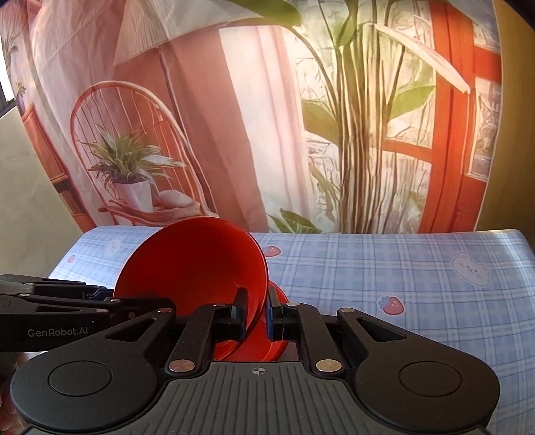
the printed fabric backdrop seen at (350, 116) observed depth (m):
0.303
